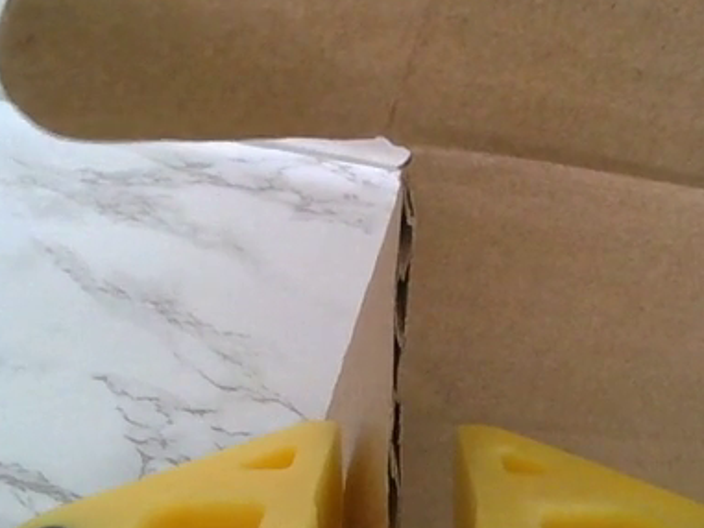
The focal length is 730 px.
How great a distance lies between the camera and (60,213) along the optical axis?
0.362m

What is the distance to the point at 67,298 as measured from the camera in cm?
32.6

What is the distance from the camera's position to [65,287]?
0.330 m

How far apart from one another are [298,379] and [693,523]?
269 mm

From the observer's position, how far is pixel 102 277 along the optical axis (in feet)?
1.114

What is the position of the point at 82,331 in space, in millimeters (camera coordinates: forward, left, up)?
(315, 114, -28)

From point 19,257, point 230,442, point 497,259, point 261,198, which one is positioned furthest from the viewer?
point 261,198

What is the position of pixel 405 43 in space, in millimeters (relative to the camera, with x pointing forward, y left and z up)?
(70, -5, 22)

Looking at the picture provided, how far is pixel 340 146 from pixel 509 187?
39.4cm

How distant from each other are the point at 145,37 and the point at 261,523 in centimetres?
4.4

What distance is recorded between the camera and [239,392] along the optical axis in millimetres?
314

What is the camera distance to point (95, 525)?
2.67 inches

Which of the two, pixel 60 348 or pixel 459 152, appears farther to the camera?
pixel 60 348

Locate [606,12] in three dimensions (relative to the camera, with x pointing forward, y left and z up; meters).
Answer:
(0.075, -0.027, 0.027)

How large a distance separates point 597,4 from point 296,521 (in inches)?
2.38

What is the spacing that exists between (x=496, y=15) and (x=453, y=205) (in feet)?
0.081

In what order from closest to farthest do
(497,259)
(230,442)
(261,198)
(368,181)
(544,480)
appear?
(544,480) < (497,259) < (230,442) < (261,198) < (368,181)

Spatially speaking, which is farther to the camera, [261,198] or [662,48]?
[261,198]

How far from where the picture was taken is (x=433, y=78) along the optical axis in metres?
0.074

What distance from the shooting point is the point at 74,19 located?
0.057 metres

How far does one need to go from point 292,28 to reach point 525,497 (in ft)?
0.163

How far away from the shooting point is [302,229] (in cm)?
40.3

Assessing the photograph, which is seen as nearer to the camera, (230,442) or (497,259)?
(497,259)
